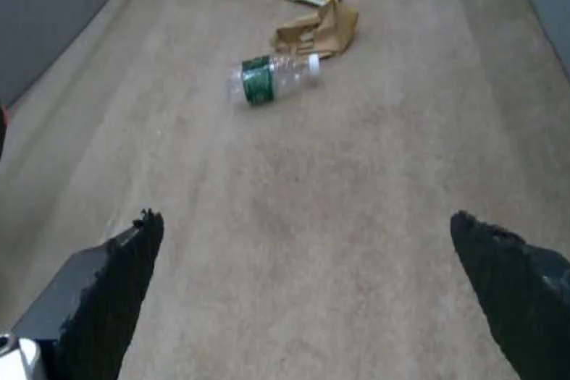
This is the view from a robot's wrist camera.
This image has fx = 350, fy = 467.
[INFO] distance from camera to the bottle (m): 0.651
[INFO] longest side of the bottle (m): 0.177
